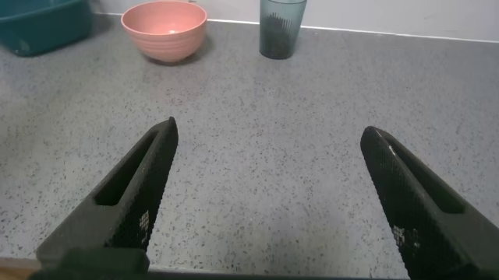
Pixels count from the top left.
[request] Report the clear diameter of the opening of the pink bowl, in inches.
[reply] 5.3 inches
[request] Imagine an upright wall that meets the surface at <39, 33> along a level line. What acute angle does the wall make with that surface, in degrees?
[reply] 19°
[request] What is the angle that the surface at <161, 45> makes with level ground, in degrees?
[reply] 73°
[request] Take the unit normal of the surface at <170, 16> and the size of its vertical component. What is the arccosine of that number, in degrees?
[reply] 75°
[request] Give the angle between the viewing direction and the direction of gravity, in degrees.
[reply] 43°
